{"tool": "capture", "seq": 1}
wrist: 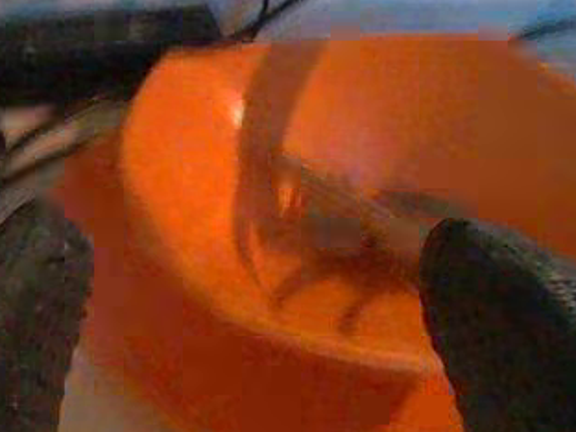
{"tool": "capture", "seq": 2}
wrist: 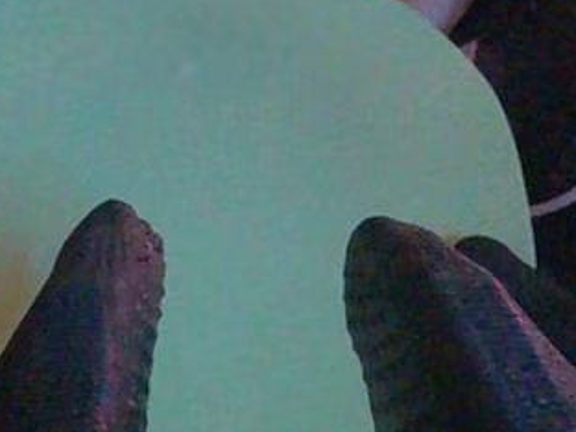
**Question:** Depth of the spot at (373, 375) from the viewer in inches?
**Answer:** 3.6

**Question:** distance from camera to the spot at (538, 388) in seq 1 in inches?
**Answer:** 3.1

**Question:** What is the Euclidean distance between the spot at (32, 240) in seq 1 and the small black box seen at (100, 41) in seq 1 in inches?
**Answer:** 14.0

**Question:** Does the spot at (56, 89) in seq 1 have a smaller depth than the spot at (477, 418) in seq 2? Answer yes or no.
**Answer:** no

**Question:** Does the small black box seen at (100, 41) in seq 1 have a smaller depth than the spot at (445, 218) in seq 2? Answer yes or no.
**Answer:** no

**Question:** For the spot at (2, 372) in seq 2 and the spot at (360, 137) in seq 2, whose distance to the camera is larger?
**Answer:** spot at (360, 137) in seq 2

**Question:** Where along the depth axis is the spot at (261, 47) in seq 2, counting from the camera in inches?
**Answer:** 9.7

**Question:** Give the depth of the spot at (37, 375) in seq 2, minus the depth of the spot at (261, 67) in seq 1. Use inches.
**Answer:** -11.0

